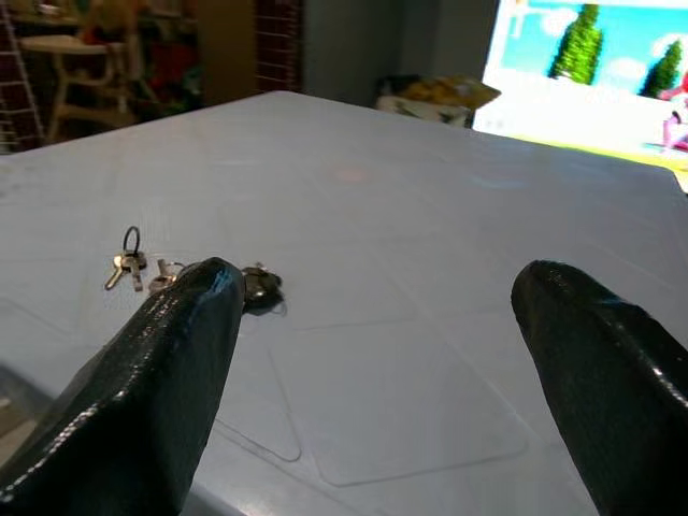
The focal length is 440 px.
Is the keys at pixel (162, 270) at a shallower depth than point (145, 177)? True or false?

True

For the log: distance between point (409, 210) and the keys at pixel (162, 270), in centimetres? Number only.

26.1

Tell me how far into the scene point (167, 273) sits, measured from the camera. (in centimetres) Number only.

34.0

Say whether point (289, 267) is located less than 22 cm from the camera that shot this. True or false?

False

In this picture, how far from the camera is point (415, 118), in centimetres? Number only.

91.9

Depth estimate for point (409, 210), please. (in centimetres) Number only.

47.9

